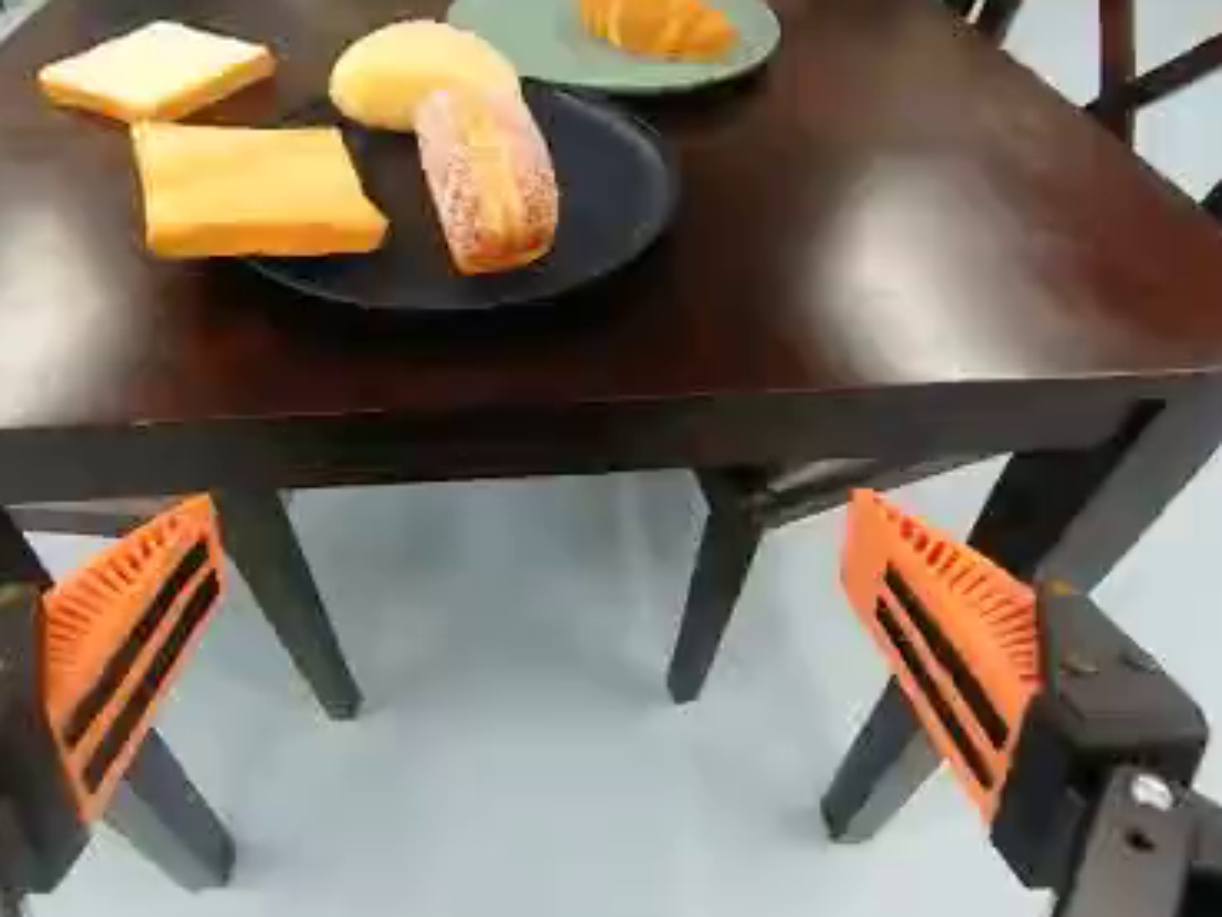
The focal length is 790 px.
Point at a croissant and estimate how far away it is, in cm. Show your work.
Pixel: (655, 18)
Edge pixels: (582, 14), (722, 14)
Apparent size = 722 - 582 = 140 px
True size: about 10.4 cm
Depth = focal length * true size / apparent size = 790 * 10.4 / 140 = 58.7 cm
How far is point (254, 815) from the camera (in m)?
0.81
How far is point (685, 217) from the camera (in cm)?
43.3
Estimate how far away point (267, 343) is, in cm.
35.3
